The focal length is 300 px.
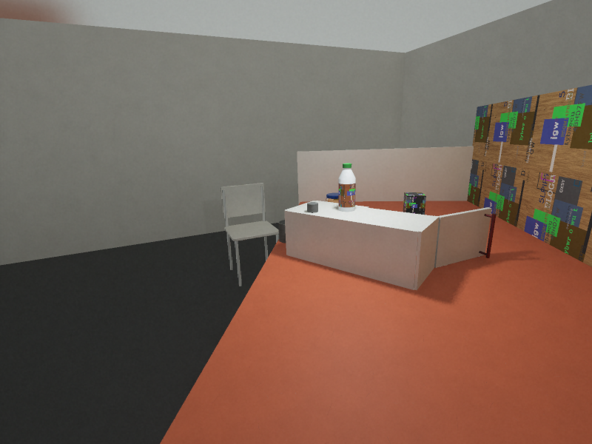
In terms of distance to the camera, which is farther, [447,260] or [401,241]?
[447,260]

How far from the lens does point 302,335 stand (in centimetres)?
67.2

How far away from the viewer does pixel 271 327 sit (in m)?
0.705

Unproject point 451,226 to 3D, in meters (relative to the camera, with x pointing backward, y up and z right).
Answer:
(-0.951, -0.013, 0.490)

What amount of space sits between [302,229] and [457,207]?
3.692 ft

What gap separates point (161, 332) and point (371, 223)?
1.852m

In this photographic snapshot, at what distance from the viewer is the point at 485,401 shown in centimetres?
49.3

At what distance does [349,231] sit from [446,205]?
3.669ft

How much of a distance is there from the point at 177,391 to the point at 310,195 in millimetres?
1360

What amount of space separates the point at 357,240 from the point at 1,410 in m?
2.016

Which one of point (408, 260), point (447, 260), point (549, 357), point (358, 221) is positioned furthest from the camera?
point (447, 260)

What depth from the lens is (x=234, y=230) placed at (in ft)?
9.198

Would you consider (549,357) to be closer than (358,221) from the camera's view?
Yes

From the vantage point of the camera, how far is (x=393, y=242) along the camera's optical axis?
33.43 inches

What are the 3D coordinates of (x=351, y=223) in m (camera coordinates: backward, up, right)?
(-0.920, -0.006, 0.169)

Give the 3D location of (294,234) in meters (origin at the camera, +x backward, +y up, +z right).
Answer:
(-1.076, -0.046, -0.004)

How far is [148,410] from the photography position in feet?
4.929

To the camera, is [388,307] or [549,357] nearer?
[549,357]

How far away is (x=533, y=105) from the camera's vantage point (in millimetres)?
1224

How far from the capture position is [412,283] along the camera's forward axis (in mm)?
843

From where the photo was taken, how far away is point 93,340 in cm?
205.4

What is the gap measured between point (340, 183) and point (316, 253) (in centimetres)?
25.1

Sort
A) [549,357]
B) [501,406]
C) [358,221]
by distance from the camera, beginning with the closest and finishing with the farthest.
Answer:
[501,406] < [549,357] < [358,221]
